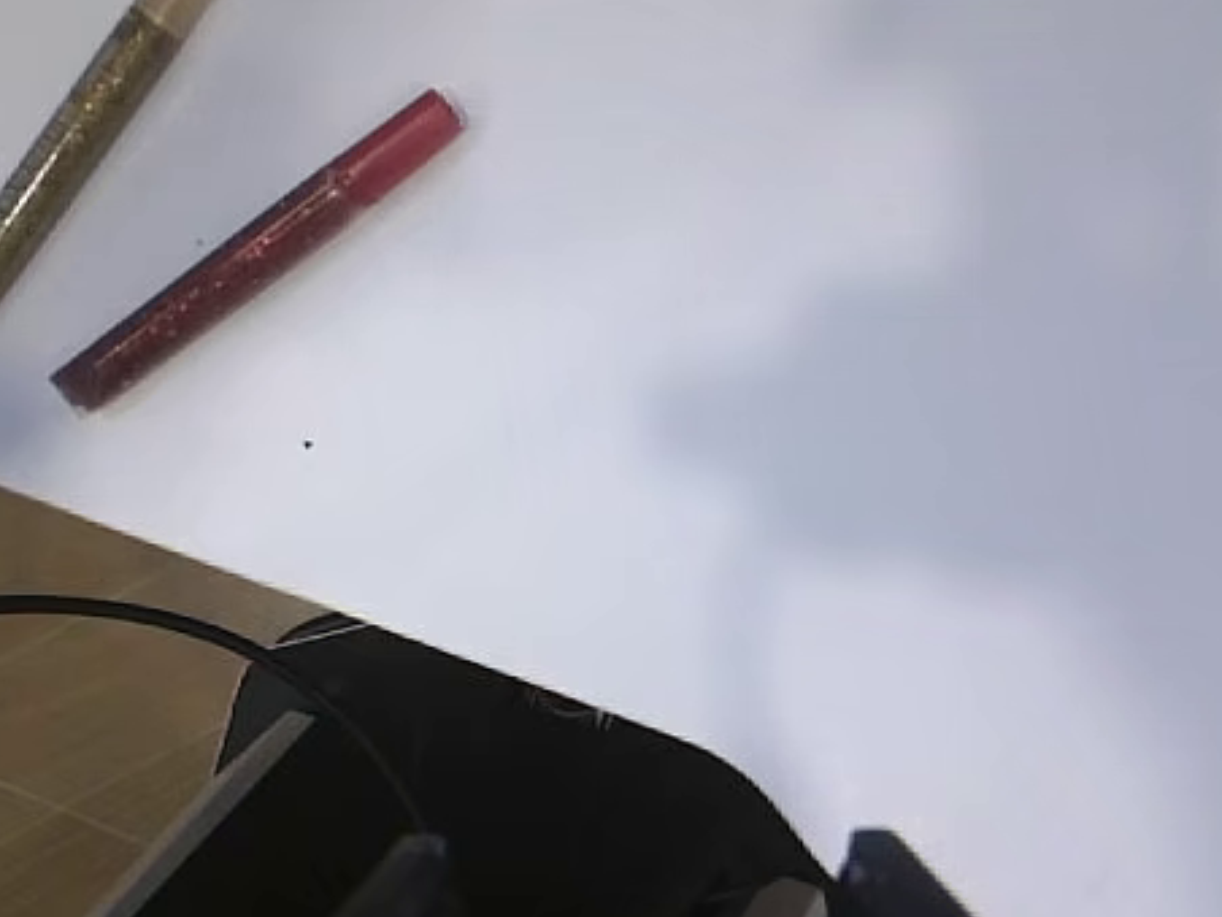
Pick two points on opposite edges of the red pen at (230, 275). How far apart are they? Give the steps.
Actual span ≈ 13.0 cm
Endpoints: (70, 399), (452, 106)
Span in the image = √((452 − 70)² + (399 − 106)²) = 481 px
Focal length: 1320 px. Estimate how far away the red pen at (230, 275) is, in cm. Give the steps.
Distance = focal length × actual span / span in the image = 1320 × 13.0 / 481 = 35.7 cm
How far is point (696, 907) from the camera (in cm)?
83.2
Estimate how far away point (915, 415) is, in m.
0.317
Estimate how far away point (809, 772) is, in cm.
32.5
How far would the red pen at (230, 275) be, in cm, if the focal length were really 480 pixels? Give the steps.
Distance = focal length × actual span / span in the image = 480 × 13.0 / 481 = 13.0 cm
